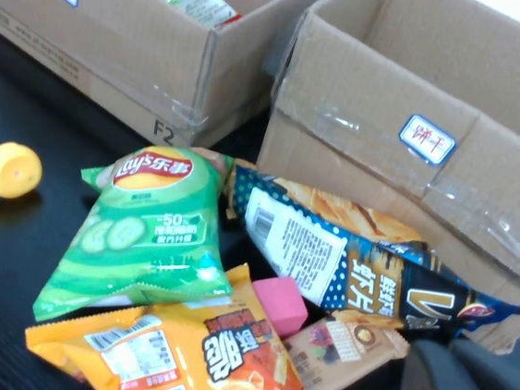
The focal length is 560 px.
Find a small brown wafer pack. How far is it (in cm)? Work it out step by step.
Location: (340, 349)
Edges: (329, 317), (362, 377)
Size in pixels = √((362 - 329)² + (377 - 317)²) = 68 px
Actual size ≈ 5.3 cm
Depth = focal length × actual size / size in pixels = 560 × 5.3 / 68 = 43.6 cm
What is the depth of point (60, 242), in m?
0.47
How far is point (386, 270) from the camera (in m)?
0.41
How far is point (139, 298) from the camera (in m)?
0.39
